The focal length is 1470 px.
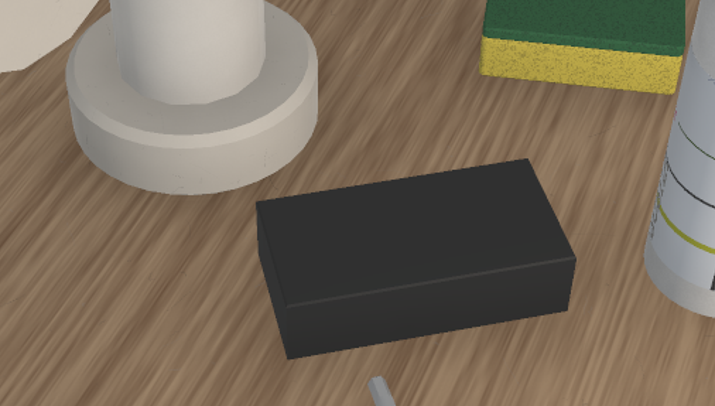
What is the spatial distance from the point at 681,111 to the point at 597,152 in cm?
11.3

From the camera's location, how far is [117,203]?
638mm

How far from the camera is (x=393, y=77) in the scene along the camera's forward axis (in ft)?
2.306

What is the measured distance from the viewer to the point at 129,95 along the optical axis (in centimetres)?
63.6

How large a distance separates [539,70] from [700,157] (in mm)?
157

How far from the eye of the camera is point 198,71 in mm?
620

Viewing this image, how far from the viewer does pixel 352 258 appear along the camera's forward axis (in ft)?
1.876

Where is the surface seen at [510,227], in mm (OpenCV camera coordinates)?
(61, 10, 586)

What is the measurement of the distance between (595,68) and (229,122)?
17.9cm

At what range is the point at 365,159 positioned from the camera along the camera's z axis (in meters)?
0.661

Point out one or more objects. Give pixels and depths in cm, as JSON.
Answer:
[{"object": "sponge", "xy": [584, 24], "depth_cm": 68.6}, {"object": "box", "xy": [413, 258], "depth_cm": 57.2}]

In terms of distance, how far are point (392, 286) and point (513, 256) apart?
5.0 cm

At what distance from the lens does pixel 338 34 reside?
72.6 centimetres

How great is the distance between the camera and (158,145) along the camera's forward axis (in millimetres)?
619

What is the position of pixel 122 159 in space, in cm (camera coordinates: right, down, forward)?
(-10.2, -1.9, 63.2)
